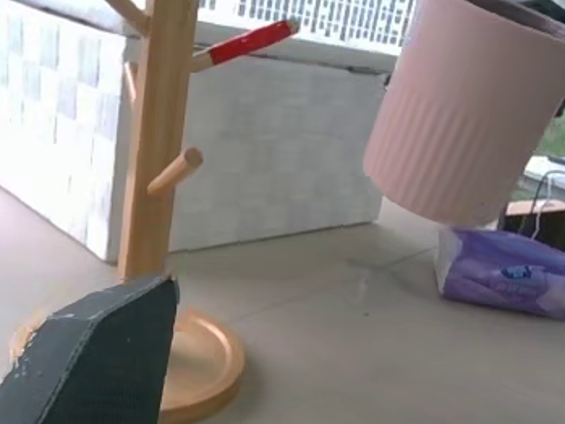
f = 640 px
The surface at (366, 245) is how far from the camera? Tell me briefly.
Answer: The scene depth at the surface at (366, 245) is 653 mm.
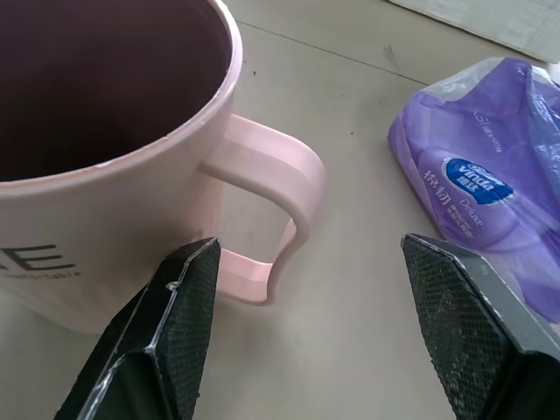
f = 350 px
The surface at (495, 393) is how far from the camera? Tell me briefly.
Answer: The scene depth at the surface at (495, 393) is 60 mm.
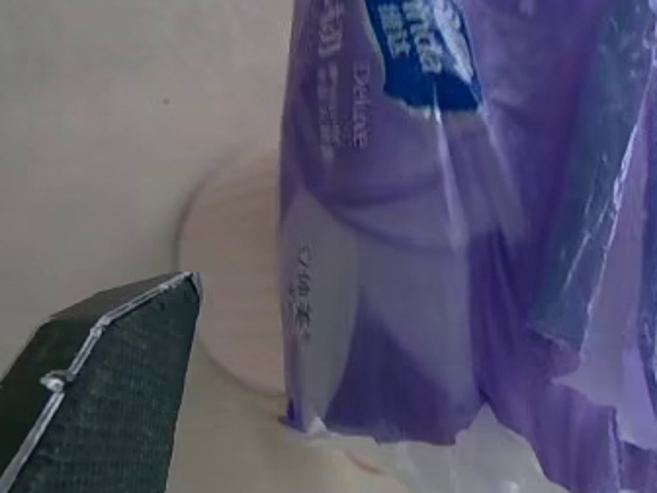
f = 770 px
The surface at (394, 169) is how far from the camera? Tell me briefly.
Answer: The scene depth at the surface at (394, 169) is 105 mm.
